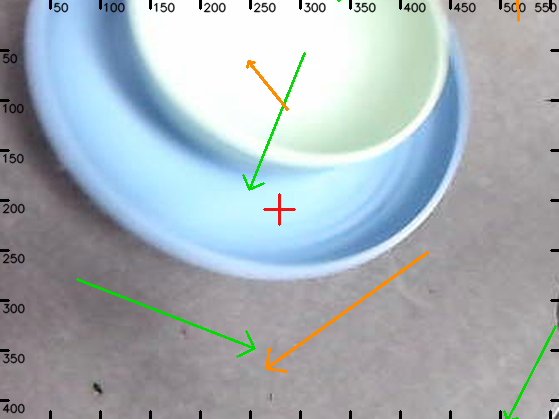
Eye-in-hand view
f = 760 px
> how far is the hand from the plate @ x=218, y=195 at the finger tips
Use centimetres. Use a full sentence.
The gap from the gripper tips to the plate @ x=218, y=195 is around 21.2 cm.
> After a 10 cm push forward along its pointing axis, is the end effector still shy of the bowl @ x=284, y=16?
yes
